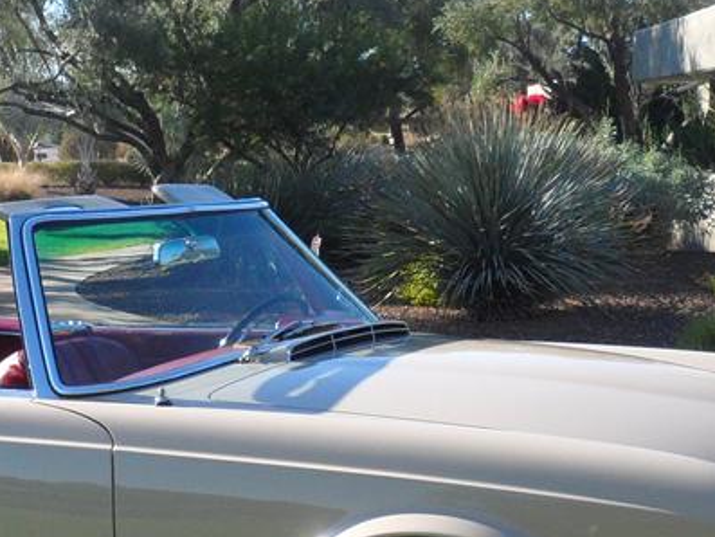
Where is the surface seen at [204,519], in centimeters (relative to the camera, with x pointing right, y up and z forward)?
(-37, -61, 382)

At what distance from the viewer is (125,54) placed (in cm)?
2427

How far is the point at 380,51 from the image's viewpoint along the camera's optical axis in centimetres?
2132

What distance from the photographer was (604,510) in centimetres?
348

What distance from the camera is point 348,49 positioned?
830 inches

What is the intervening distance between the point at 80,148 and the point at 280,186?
3207cm

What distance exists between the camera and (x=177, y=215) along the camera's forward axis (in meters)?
4.87

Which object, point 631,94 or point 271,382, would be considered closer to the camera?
point 271,382

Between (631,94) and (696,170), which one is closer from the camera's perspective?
(696,170)

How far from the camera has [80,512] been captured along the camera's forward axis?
397cm

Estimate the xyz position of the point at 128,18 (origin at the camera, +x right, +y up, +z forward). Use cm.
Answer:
(-360, 393, 2503)

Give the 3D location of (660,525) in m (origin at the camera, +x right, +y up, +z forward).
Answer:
(0.63, -0.54, 3.44)

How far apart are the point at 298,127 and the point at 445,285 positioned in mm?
7801

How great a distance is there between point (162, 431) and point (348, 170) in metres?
13.6

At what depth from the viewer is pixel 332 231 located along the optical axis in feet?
53.4

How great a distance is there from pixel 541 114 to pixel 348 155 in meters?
2.44

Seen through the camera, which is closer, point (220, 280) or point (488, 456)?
point (488, 456)

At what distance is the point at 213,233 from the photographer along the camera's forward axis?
4.92m

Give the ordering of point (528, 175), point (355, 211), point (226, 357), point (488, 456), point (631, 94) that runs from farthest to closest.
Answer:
point (631, 94)
point (355, 211)
point (528, 175)
point (226, 357)
point (488, 456)

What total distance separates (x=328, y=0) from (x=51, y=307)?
2566 centimetres

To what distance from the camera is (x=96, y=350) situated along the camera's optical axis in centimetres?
438

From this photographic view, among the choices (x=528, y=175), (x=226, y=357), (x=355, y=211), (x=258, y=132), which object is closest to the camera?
(x=226, y=357)

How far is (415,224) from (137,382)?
9.90 m
